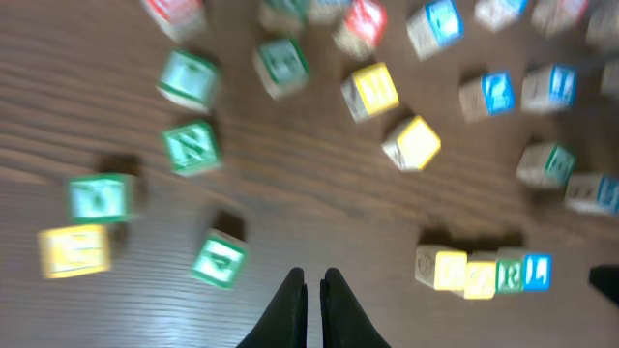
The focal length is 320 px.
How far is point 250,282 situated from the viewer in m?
0.250

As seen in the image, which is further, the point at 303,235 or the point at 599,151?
the point at 599,151

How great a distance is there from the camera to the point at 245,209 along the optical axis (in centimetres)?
25.0

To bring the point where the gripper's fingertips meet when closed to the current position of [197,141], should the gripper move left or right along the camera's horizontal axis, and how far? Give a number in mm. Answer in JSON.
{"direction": "left", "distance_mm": 77}

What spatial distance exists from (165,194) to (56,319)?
11.2 centimetres

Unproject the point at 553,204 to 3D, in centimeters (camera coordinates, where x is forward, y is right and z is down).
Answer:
(32.6, 25.4, 3.2)

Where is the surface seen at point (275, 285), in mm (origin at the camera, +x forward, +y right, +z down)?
(254, -29, 90)

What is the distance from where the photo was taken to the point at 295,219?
0.852ft

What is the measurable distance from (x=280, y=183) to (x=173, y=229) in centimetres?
8.8

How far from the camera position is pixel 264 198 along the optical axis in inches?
10.01

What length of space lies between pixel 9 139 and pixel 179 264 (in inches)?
5.64

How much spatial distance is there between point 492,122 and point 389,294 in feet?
0.642

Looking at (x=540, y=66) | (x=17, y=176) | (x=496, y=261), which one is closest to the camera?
(x=17, y=176)

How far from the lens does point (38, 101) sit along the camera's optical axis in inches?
8.58

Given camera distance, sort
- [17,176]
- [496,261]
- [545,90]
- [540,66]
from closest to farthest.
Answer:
[17,176] → [496,261] → [545,90] → [540,66]

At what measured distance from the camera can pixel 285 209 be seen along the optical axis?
258 mm

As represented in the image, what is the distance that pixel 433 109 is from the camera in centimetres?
29.4

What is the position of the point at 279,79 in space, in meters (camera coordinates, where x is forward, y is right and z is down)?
(0.229, -0.024, -0.069)

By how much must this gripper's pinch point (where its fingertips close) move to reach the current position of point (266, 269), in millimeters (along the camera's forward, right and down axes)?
(158, -35, 43)

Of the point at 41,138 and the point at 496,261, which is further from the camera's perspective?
the point at 496,261

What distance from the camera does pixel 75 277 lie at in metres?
0.221

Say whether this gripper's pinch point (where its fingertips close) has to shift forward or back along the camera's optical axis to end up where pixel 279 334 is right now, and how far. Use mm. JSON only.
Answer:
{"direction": "back", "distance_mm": 37}

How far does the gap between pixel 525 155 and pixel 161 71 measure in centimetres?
34.4

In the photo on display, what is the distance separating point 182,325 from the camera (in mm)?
237

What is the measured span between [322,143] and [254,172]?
0.202 ft

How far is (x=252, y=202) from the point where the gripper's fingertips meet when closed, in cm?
16.3
